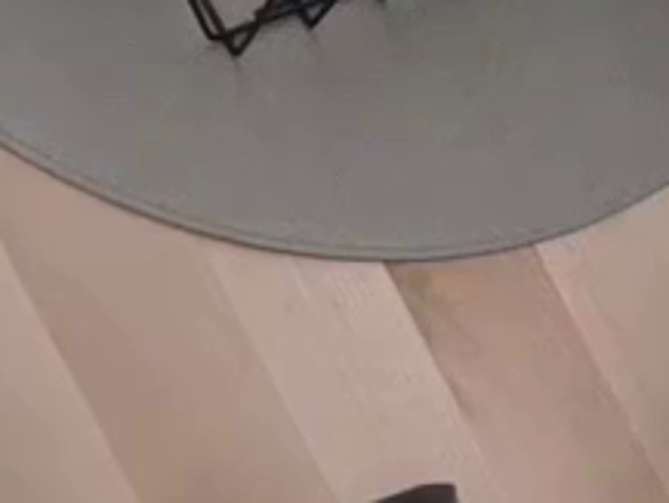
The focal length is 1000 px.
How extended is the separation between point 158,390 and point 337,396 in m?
0.049

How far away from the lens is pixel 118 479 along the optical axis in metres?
0.269

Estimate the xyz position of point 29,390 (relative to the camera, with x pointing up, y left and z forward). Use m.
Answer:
(-0.037, 0.079, 0.272)

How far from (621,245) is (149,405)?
0.155 metres

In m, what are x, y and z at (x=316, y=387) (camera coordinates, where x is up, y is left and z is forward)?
(-0.039, 0.005, 0.286)

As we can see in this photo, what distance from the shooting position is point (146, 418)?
0.903 feet

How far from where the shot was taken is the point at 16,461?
26.7 centimetres

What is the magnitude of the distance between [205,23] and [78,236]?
0.073m

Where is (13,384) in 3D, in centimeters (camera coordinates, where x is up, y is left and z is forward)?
(-3.5, 8.3, 27.2)

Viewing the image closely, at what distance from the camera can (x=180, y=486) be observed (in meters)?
0.272

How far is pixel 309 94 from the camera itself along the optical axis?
310 mm

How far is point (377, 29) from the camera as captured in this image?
1.052 ft

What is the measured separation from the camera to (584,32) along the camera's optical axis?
33.6 cm

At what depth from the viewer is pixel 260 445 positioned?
0.913 feet

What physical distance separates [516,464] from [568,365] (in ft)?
0.118

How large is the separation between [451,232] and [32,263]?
0.119 metres

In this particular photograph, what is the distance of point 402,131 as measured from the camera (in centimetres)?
31.2

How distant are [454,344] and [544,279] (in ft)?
0.122
